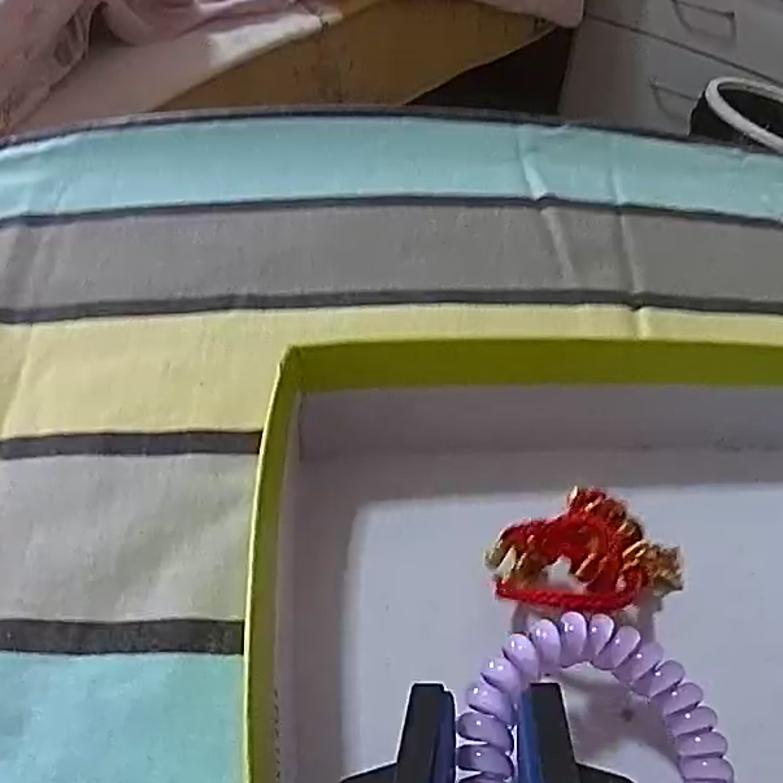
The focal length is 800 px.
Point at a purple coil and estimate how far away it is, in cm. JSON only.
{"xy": [668, 697], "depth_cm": 14.3}
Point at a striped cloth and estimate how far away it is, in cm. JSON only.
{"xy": [7, 423], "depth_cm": 17.3}
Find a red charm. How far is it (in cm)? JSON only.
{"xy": [583, 561], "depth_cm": 15.8}
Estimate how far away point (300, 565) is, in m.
0.159
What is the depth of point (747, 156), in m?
0.301
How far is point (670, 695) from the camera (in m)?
0.143
